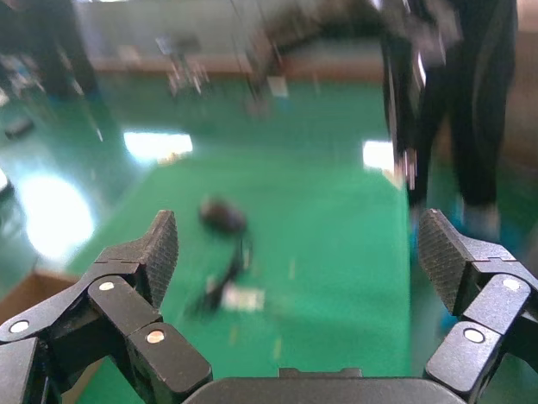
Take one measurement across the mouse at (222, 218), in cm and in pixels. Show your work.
Actual span ≈ 5.9 cm
Edges: (216, 231), (230, 204)
Span in the image = √((230 − 216)² + (231 − 204)²) = 30 px
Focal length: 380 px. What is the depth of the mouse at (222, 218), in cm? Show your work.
Distance from the camera = focal length × actual span ÷ span in the image = 380 × 5.9 ÷ 30 = 74.7 cm
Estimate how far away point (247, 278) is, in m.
0.621
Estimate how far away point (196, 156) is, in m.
0.885
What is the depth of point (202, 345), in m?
0.537
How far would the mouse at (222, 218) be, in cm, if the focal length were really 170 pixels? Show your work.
Distance from the camera = focal length × actual span ÷ span in the image = 170 × 5.9 ÷ 30 = 33.4 cm
